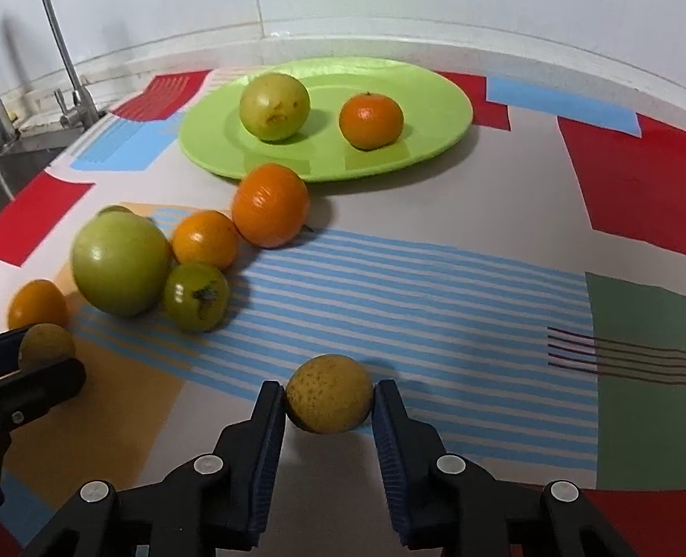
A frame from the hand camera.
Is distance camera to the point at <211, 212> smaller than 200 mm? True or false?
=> True.
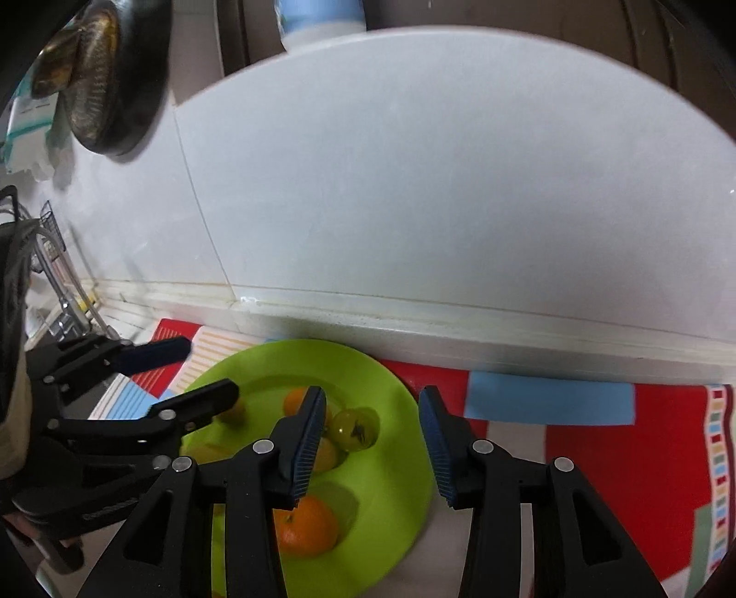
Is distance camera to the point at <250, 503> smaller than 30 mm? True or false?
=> False.
